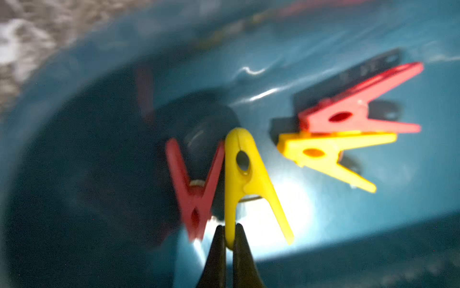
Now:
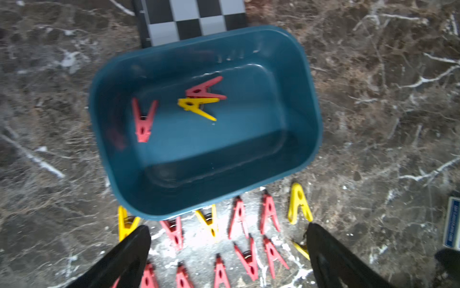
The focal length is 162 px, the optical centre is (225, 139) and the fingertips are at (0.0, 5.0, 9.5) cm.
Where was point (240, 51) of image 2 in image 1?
out of view
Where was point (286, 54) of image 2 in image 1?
out of view
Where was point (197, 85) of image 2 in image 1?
[340, 100]
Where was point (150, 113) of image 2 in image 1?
[212, 176]
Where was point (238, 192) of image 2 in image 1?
out of view
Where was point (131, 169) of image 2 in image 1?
out of view
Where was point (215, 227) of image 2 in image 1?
out of view
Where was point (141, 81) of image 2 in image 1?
[194, 99]
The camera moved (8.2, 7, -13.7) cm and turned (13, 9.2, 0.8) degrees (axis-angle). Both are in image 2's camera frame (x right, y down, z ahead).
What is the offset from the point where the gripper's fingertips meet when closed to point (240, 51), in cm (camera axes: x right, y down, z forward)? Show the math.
Match in image 1: out of view, so can't triangulate
Estimated depth ≈ 21.4 cm
Right of the camera ≈ 2.0 cm
Down from the camera ≈ -10.9 cm
Offset = (right, down, depth) − fingertips = (2.0, -10.9, 21.4) − (0.0, 5.0, 9.5) = (2.0, -15.9, 11.9) cm
Is that point where the fingertips would close? no
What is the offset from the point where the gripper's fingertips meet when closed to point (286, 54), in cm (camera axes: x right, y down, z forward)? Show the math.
Match in image 1: out of view, so can't triangulate
Estimated depth ≈ 20.8 cm
Right of the camera ≈ 7.8 cm
Down from the camera ≈ -10.2 cm
Offset = (right, down, depth) − fingertips = (7.8, -10.2, 20.8) − (0.0, 5.0, 9.5) = (7.8, -15.2, 11.3) cm
Is that point where the fingertips would close? no
